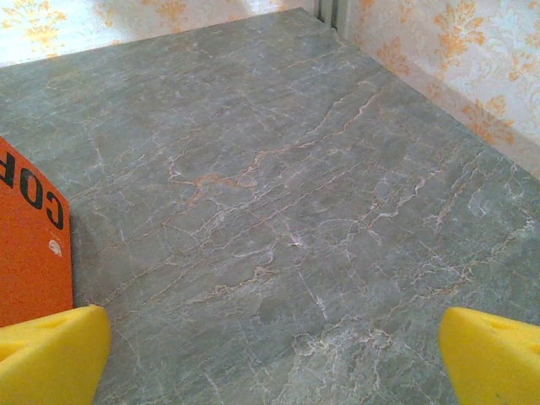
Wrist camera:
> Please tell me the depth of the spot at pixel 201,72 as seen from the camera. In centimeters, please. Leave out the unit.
33.1
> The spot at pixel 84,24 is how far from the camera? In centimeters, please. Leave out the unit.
36.4
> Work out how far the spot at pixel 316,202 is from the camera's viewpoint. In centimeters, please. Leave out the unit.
21.3
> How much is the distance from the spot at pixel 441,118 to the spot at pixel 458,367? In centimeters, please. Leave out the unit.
23.0
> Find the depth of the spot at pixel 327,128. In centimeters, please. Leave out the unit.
26.3
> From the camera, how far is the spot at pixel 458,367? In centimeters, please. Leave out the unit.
8.5
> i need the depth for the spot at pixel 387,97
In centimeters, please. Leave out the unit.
29.0
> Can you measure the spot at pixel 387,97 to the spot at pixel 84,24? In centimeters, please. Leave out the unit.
33.7
